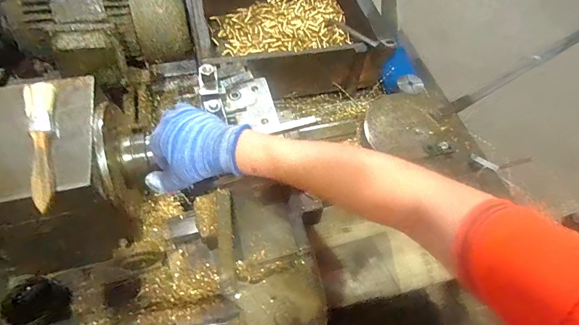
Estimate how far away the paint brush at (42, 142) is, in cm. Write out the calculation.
Opposite edges: (41, 81), (41, 214)
Physical size parallel to the image plane ≈ 13.8 cm
Size in the image = 214 - 81 = 133 px
Focal length ≈ 350 px
Distance = focal length * physical size / size in the image = 350 * 13.8 / 133 = 36.3 cm
